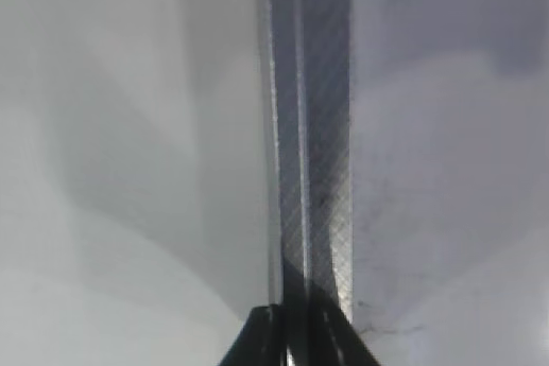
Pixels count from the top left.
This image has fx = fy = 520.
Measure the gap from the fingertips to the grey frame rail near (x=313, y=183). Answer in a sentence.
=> The grey frame rail near (x=313, y=183) sits 3.8cm from the gripper's fingertips.
